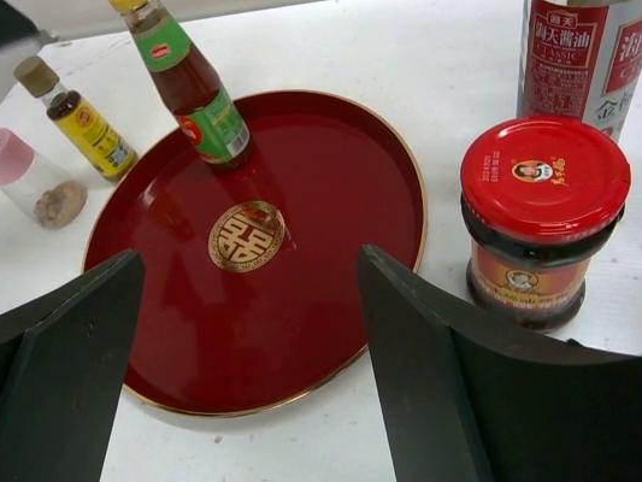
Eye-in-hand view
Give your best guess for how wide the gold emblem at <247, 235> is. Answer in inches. Approximately 2.8 in.
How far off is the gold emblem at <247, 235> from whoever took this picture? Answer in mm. The camera is 409 mm from the gold emblem at <247, 235>.
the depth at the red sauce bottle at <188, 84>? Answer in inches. Close to 15.0 in.
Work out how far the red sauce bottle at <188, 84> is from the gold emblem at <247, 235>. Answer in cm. roughly 13.4 cm
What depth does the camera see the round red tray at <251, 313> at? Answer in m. The depth is 0.363 m.
